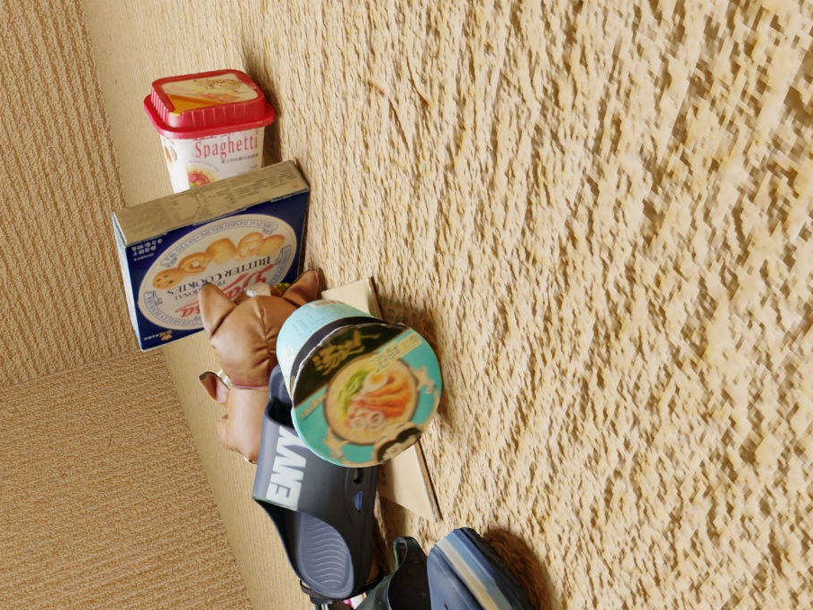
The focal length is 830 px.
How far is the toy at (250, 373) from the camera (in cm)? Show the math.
Edge pixels: (317, 270), (247, 460)
Actual span across the line of sight ~ 20.7 cm
Span in pixels = sqrt((317 - 247)**2 + (460 - 270)**2) = 202 px
Distance from the camera = focal length * actual span / span in pixels = 830 * 20.7 / 202 = 85.1 cm
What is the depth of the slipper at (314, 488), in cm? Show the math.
Edge pixels: (276, 367), (349, 597)
Actual span across the line of sight ~ 22.5 cm
Span in pixels = sqrt((349 - 276)**2 + (597 - 367)**2) = 241 px
Distance from the camera = focal length * actual span / span in pixels = 830 * 22.5 / 241 = 77.5 cm
